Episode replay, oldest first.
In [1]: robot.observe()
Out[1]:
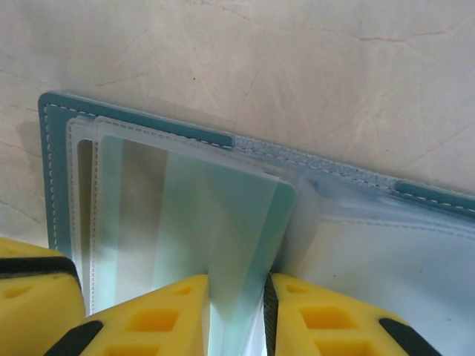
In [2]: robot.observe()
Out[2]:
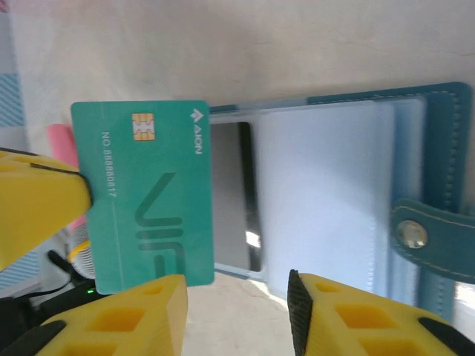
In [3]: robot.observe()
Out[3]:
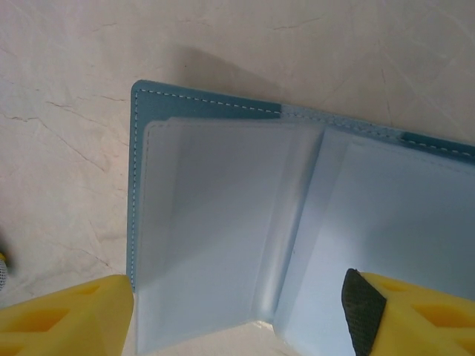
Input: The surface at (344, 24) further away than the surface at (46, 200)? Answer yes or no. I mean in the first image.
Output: no
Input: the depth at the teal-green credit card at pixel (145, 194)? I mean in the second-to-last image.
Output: about 4.8 in
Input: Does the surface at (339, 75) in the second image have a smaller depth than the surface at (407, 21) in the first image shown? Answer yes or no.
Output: no
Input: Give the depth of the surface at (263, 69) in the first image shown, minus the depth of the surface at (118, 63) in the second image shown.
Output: -6.3 in
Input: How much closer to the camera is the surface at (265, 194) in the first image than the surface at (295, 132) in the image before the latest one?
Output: 2.2 in
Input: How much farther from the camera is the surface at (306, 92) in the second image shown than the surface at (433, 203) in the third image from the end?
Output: 2.4 in
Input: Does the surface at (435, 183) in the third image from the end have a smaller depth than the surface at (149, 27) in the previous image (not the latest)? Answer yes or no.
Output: yes
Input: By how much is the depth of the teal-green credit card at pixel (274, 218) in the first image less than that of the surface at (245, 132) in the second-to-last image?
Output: 3.0 in
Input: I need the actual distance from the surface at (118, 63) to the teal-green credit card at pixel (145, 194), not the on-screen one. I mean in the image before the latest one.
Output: about 6.2 in
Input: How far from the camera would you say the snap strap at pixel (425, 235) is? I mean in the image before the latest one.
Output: about 3.6 in
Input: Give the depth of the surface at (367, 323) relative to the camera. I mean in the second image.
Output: about 2.7 in
